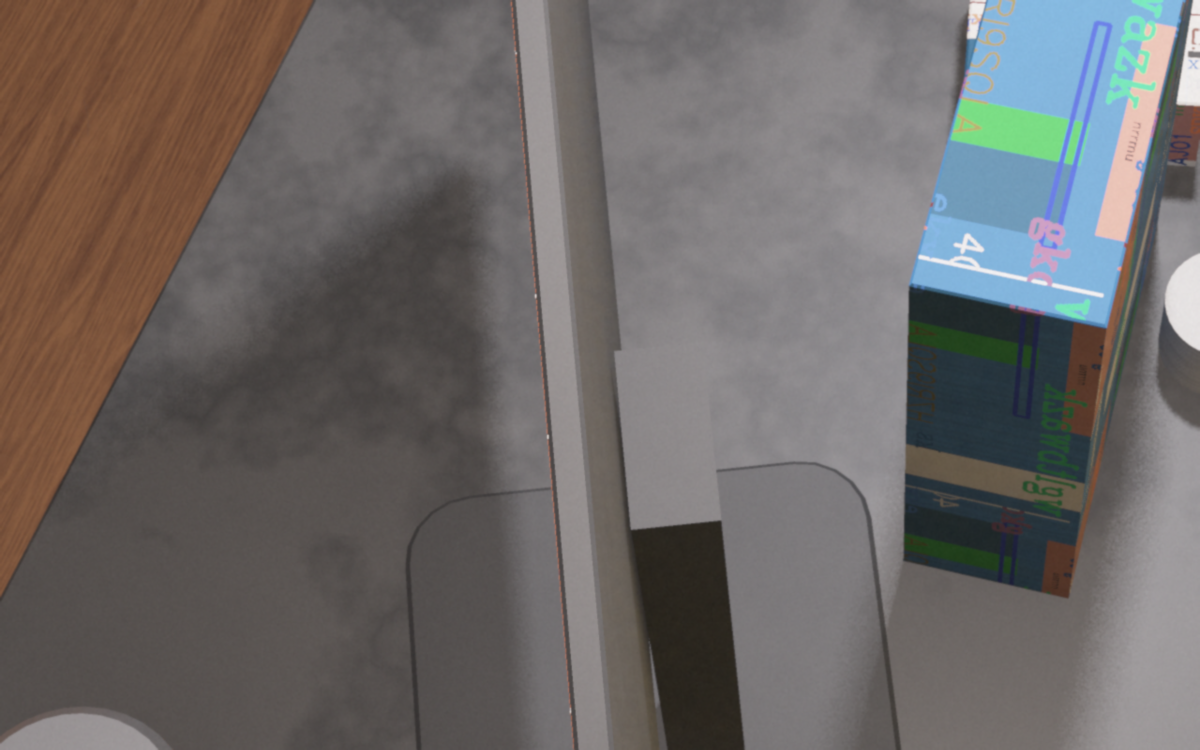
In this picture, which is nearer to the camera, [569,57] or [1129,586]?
[569,57]

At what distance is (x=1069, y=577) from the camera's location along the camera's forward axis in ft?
3.883

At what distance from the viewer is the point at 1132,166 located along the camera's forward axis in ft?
3.373

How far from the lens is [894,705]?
1.181 meters

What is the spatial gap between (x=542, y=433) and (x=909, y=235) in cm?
15.9

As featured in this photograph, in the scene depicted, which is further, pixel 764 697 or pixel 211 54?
pixel 211 54

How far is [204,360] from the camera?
4.165 ft

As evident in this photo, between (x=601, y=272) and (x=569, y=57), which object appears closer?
(x=569, y=57)

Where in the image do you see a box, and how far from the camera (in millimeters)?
(1034, 280), 1014 millimeters

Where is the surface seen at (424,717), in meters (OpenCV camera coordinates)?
(-0.062, 0.122, 1.190)

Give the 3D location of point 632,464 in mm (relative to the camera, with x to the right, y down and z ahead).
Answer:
(9, 25, 930)

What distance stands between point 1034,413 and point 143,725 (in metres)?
0.334

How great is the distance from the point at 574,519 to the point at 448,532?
0.533m

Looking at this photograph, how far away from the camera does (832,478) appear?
3.997ft

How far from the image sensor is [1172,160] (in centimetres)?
127.1

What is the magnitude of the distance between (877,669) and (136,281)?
3.362ft

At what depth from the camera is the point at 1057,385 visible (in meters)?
1.050

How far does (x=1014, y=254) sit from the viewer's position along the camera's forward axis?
1018mm
